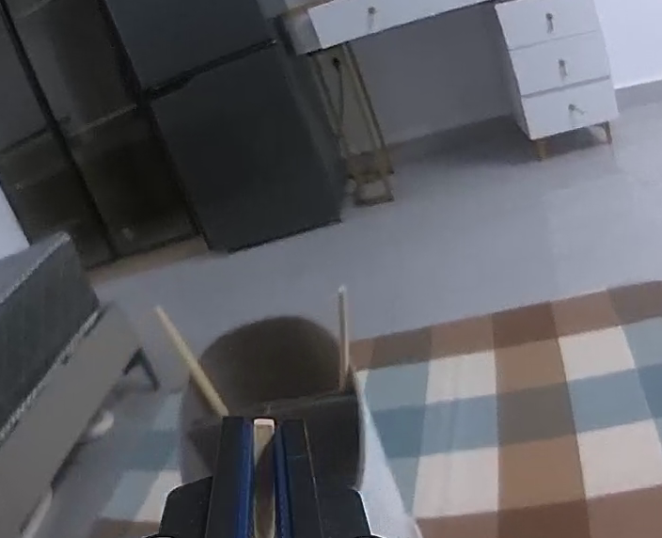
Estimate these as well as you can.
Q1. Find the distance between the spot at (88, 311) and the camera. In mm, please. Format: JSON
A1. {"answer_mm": 1225}

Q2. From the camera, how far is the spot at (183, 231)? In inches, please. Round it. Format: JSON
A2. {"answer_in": 86}

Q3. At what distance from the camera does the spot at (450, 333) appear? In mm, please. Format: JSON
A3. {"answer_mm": 584}

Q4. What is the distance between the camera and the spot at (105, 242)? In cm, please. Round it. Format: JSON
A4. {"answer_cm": 222}

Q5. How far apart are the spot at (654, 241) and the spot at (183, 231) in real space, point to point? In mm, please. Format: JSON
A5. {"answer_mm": 1635}

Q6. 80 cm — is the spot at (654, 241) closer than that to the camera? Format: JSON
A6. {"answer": false}

